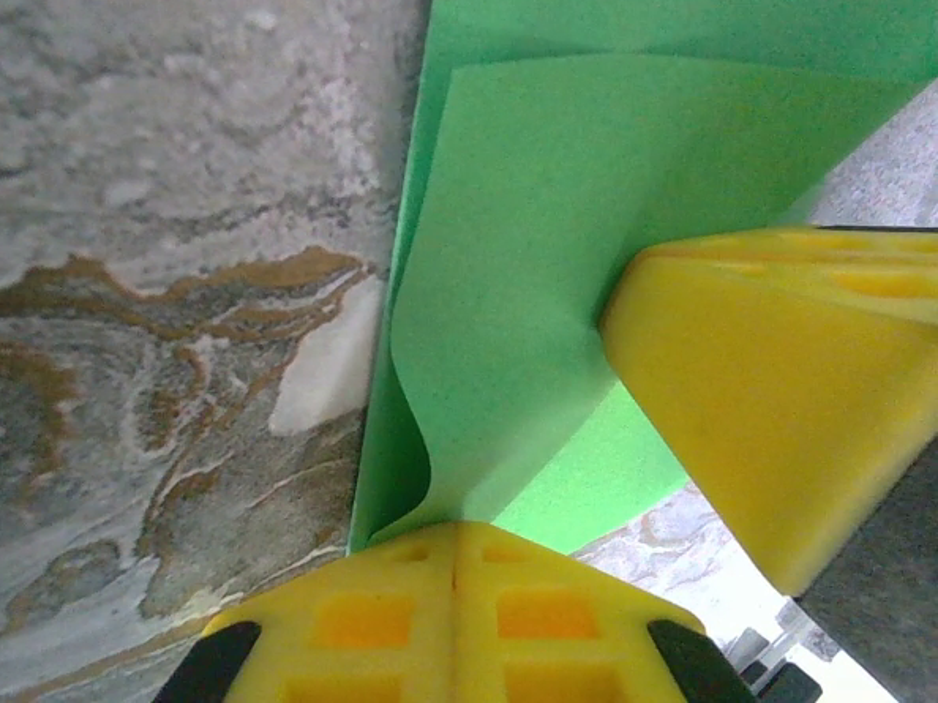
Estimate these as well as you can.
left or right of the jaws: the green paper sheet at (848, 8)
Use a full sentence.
In this image, the green paper sheet at (848, 8) sits on the gripper's right.
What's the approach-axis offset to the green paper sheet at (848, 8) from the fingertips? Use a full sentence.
To be level with the green paper sheet at (848, 8), the gripper must still advance 3.2 cm.
